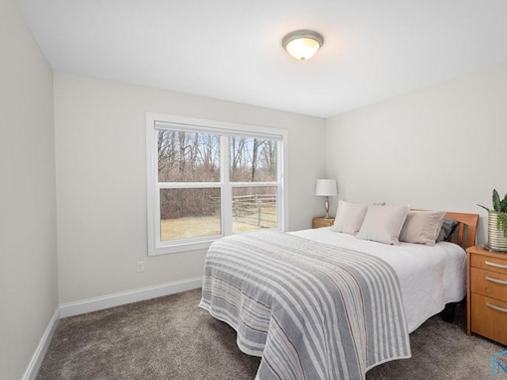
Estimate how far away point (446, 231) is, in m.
2.766
